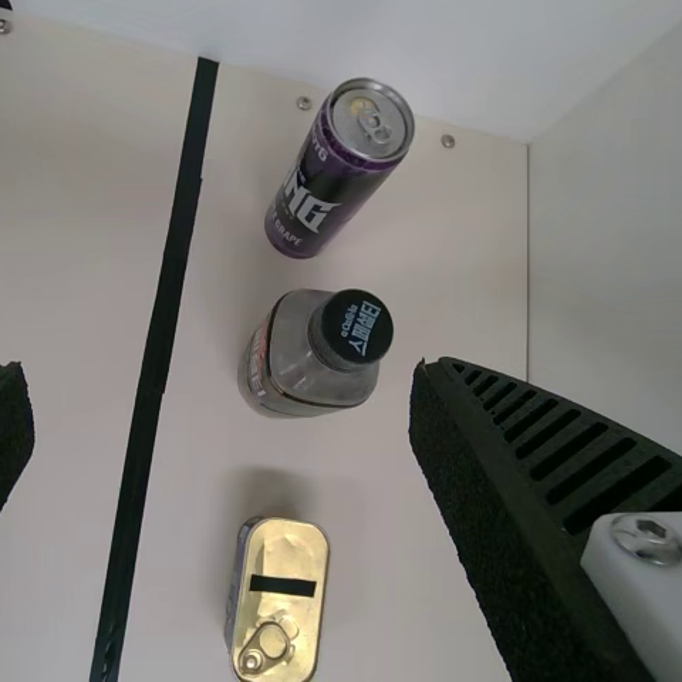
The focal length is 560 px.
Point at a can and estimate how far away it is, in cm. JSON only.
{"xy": [363, 131], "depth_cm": 31.8}
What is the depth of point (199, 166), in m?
0.46
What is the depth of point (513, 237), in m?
0.51
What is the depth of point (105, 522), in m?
0.38
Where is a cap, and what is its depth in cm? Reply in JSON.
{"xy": [350, 330], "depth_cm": 27.2}
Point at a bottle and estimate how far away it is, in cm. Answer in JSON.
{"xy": [318, 347], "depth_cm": 27.5}
